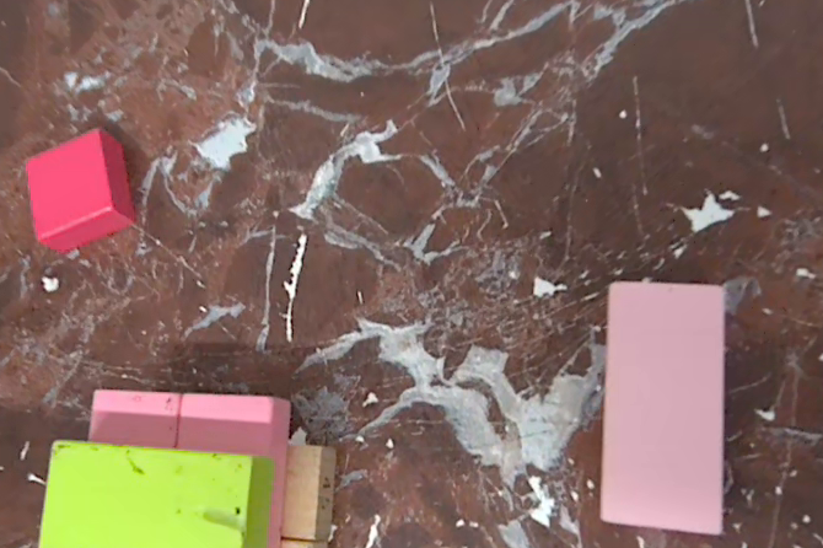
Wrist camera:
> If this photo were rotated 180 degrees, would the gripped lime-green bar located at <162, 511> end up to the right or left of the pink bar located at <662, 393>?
Right.
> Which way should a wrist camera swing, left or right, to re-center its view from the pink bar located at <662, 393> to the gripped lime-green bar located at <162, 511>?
Left.
